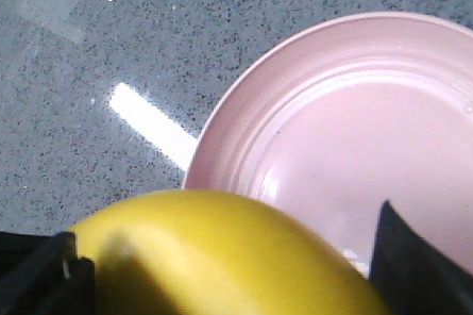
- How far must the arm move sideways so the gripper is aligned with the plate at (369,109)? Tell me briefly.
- About 0.074 m to the right.
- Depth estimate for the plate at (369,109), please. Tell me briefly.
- Roughly 0.274 m from the viewpoint.
